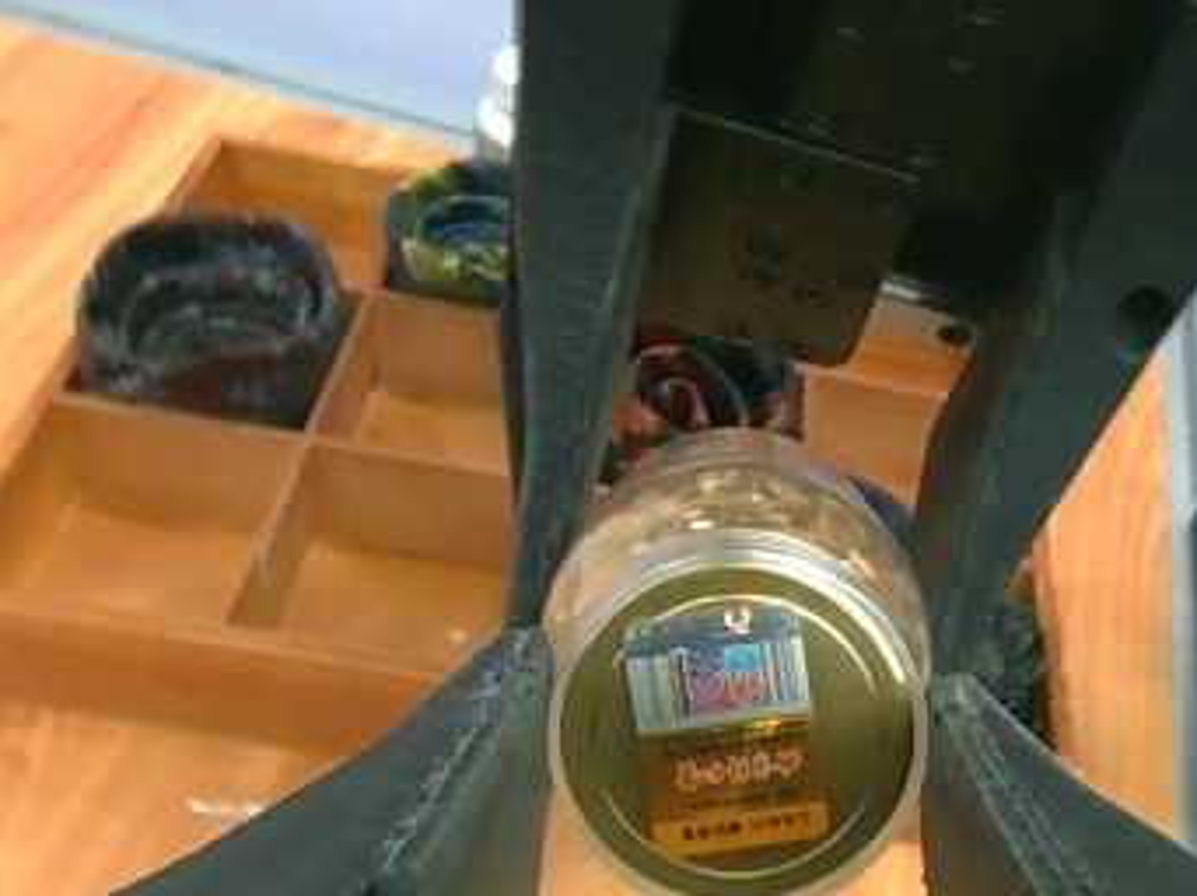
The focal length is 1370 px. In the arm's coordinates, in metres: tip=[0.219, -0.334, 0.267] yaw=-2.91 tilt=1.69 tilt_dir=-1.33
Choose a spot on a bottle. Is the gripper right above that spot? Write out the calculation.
Bottle: pixel (736, 610)
Spot straight below the gripper: (739, 686)
Error right in the picture ≈ -0.001 m
Error up in the picture ≈ -0.002 m
Picture right, in the arm's axes = (cos(yaw), sin(yaw)) = (cos(-2.91), sin(-2.91)) = (-0.973, -0.230)
Picture up, in the arm's axes = (-sin(yaw), cos(yaw)) = (0.230, -0.973)
Move = error right × picture right + error up × picture up = -0.001 × (-0.973, -0.230) + (-0.002) × (0.230, -0.973) = (0.001, 0.002) m
New position = tip + move = (0.219, -0.334) + (0.001, 0.002) = (0.220, -0.332) m
Length of the move = √(0.001² + 0.002²) = 0.002 m
Lined up (within 0.02 m)? 0.002 < 0.02, so yes
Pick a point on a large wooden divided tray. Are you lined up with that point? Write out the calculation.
Large wooden divided tray: pixel (145, 565)
Spot straight below the gripper: (739, 686)
Error right in the picture ≈ -0.174 m
Error up in the picture ≈ 0.224 m
Picture right, in the arm's axes = (cos(yaw), sin(yaw)) = (cos(-2.91), sin(-2.91)) = (-0.973, -0.230)
Picture up, in the arm's axes = (-sin(yaw), cos(yaw)) = (0.230, -0.973)
Move = error right × picture right + error up × picture up = -0.174 × (-0.973, -0.230) + 0.224 × (0.230, -0.973) = (0.221, -0.178) m
New position = tip + move = (0.219, -0.334) + (0.221, -0.178) = (0.440, -0.512) m
Length of the move = √(0.221² + (-0.178)²) = 0.284 m
Lined up (within 0.02 m)? 0.284 ≥ 0.02, so no
